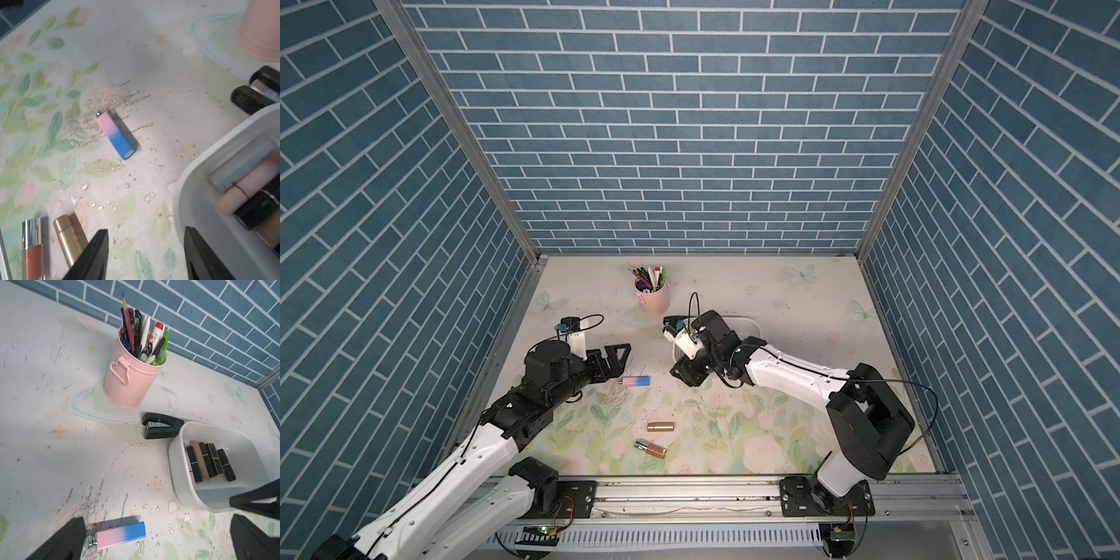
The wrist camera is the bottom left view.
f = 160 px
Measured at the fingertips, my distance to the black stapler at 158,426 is 24 centimetres.
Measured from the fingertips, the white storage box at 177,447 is 20 centimetres away.
